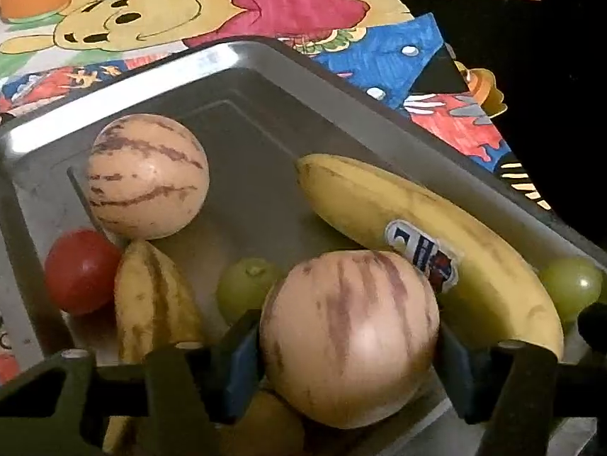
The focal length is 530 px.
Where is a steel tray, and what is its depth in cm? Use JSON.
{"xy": [260, 104], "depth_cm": 29.1}
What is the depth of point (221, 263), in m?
0.203
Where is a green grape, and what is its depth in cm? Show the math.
Pixel: (248, 280)
Endpoints: (222, 317), (263, 259)
Size in pixels = sqrt((263 - 222)^2 + (317 - 259)^2) = 71 px
Physical size ≈ 2.5 cm
Distance = focal length * physical size / size in pixels = 530 * 2.5 / 71 = 18.7 cm
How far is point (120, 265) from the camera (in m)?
0.170
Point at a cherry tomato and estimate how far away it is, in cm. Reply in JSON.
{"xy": [83, 258], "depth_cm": 17.0}
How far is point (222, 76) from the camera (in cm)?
31.5
